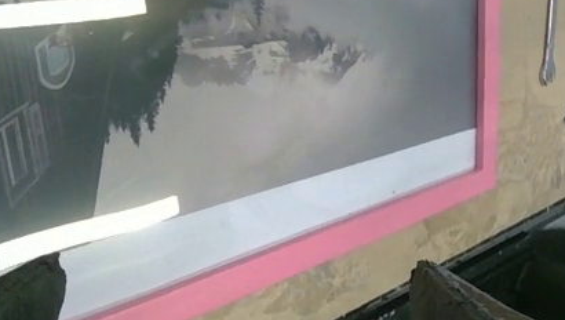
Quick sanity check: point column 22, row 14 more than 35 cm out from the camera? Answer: No
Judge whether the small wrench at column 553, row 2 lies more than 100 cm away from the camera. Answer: No
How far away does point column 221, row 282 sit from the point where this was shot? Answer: It's about 32.2 cm away.
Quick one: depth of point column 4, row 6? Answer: Approximately 23.6 cm.
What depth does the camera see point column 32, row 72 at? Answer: The camera is 24.6 cm from point column 32, row 72.
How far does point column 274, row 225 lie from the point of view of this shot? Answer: Approximately 35.0 cm.
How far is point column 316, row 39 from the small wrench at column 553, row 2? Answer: approx 31.3 cm
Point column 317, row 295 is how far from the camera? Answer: That's 39.9 cm.
